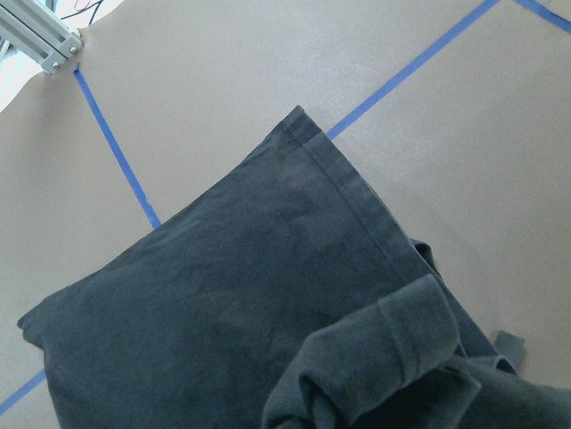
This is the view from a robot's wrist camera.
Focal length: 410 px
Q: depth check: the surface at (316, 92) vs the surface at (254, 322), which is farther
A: The surface at (316, 92).
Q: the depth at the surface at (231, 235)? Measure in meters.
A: Around 0.371m.
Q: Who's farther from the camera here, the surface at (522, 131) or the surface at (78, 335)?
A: Probably the surface at (78, 335).
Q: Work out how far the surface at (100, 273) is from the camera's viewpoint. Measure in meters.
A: Roughly 0.416m from the viewpoint.
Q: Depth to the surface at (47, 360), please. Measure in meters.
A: 0.401m from the camera.
